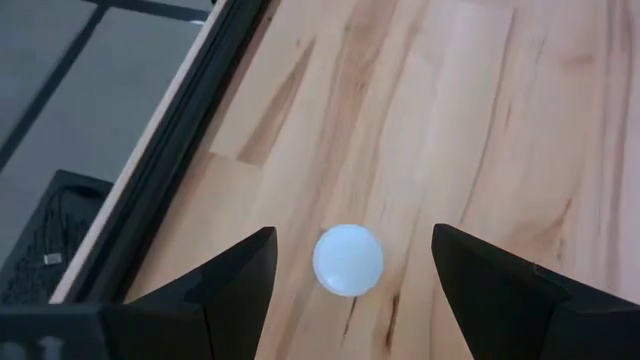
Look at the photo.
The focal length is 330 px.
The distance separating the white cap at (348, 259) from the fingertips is 1.1cm.
